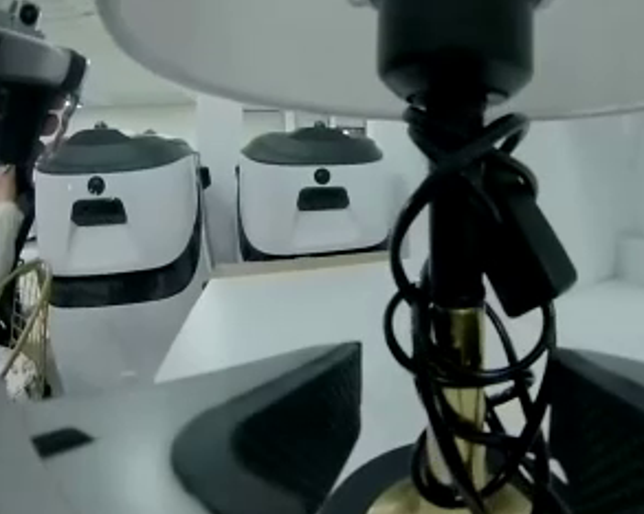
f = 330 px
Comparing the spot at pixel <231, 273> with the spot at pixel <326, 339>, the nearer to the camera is the spot at pixel <326, 339>.
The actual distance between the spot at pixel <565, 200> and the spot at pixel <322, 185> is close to 86.5 centimetres.
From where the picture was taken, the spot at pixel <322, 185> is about 111.6 centimetres away.
